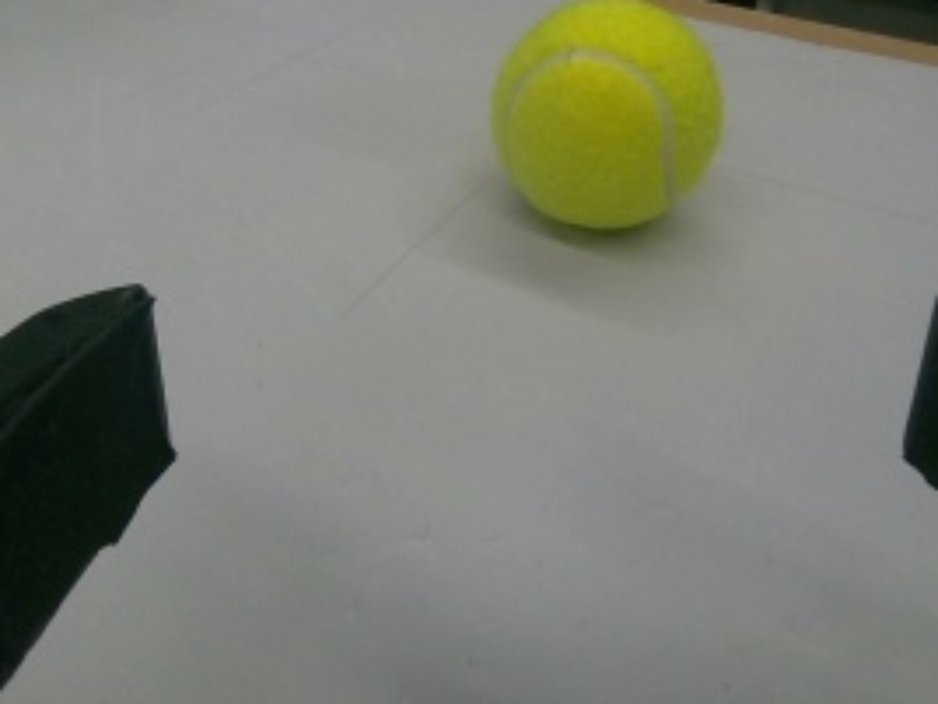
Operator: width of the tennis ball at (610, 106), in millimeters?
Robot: 62
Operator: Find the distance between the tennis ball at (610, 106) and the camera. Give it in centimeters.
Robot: 19.6
